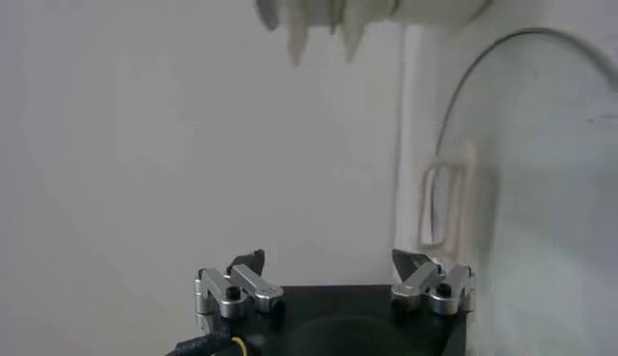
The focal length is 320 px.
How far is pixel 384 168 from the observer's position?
64.1 centimetres

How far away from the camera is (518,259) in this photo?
0.798 ft

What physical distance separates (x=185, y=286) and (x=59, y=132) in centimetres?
42.1

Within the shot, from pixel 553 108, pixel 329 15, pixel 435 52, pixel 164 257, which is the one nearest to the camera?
pixel 553 108

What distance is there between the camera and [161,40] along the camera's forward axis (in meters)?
0.631

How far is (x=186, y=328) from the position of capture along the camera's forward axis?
2.316ft

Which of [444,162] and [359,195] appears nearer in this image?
[444,162]

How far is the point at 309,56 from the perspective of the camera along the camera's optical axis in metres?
0.624

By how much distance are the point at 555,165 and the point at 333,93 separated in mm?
468

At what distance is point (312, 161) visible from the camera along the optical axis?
2.124ft

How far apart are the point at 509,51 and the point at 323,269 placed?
0.522 metres

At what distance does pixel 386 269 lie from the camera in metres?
0.663

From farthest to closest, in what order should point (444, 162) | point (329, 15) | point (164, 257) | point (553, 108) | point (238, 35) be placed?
1. point (164, 257)
2. point (238, 35)
3. point (444, 162)
4. point (329, 15)
5. point (553, 108)

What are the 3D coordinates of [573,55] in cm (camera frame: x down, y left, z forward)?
(-7.9, -16.4, 19.8)

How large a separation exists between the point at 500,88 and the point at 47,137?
0.818 meters

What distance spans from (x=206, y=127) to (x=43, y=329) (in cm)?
60.6

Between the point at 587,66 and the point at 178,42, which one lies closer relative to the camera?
the point at 587,66

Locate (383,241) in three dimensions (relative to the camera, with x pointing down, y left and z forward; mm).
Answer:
(125, -149, 657)

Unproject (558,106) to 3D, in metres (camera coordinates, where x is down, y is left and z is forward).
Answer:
(-0.049, -0.163, 0.207)

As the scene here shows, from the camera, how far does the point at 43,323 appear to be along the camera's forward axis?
72.1 centimetres

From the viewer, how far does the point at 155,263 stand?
692 mm

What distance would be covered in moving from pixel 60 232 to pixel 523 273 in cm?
84.7
